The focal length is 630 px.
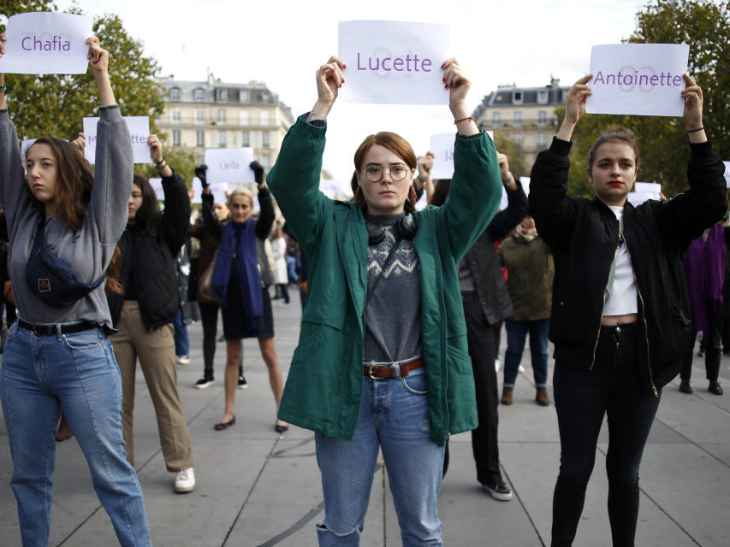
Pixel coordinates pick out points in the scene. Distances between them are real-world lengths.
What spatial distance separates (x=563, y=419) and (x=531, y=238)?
4229mm

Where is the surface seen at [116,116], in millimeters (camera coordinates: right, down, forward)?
(-1039, -657, 2620)

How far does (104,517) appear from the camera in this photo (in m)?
3.54

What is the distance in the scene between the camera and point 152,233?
13.3 feet

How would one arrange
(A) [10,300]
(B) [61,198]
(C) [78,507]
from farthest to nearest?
1. (A) [10,300]
2. (C) [78,507]
3. (B) [61,198]

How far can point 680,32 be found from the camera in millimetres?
17215

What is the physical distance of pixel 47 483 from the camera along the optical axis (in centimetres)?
268

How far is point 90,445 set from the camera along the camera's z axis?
8.48 ft

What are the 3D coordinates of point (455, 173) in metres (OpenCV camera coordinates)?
(0.33, -0.36, 2.30)

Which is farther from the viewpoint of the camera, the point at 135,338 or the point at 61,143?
the point at 135,338

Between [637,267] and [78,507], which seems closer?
[637,267]

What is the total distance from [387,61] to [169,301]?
228 centimetres

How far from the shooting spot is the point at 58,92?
1886 cm

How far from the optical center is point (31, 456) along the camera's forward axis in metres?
2.61

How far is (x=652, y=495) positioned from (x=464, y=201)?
276cm

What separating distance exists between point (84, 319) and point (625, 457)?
7.84ft

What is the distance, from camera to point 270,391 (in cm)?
676

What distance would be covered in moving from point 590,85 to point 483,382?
1929 mm

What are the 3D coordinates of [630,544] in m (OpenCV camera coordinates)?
(1.18, 1.21, 2.85)

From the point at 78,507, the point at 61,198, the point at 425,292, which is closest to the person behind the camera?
the point at 425,292

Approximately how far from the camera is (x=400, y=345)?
7.45 feet

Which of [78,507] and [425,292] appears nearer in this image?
[425,292]

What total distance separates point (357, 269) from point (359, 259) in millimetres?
42
